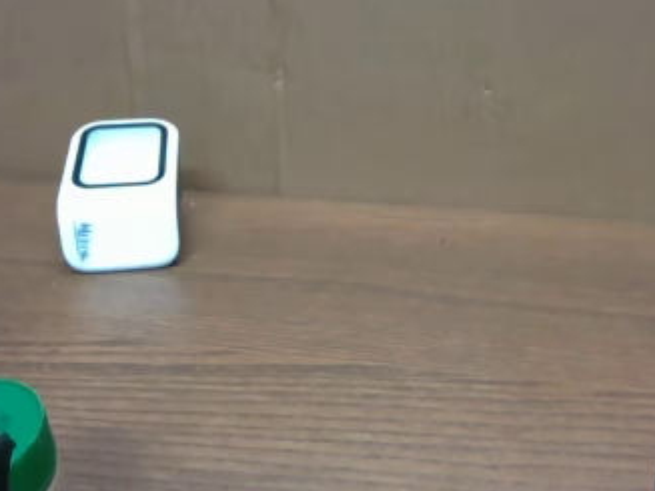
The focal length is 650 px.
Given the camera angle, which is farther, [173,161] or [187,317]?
[173,161]

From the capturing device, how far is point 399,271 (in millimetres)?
522

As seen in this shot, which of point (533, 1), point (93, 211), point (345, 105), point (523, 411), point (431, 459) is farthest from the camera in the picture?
point (345, 105)

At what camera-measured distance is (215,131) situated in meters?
0.648

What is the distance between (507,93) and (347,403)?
1.092ft

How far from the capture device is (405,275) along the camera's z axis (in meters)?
0.515

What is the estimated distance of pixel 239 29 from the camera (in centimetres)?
59.8

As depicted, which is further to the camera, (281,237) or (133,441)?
(281,237)

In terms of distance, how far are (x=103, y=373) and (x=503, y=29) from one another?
16.50 inches

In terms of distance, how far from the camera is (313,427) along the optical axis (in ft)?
1.205

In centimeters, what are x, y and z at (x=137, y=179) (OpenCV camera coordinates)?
(-15.1, -5.3, 52.2)

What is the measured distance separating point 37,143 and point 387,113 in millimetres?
377

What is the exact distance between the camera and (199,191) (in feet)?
2.208

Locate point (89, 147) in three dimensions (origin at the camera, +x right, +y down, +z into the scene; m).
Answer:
(-0.199, -0.082, 0.546)

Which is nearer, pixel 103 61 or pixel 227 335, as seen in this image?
pixel 227 335

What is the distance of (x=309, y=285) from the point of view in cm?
50.4

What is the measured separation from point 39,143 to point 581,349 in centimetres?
57.5

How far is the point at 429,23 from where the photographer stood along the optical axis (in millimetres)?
560

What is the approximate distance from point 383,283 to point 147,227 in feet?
0.620

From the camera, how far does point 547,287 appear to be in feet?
1.631

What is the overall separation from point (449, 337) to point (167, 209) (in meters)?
0.237

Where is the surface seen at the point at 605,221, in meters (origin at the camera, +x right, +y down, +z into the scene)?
(0.264, -0.023, 0.604)

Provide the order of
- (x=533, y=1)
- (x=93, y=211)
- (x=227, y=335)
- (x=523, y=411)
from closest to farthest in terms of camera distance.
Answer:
(x=523, y=411), (x=227, y=335), (x=93, y=211), (x=533, y=1)
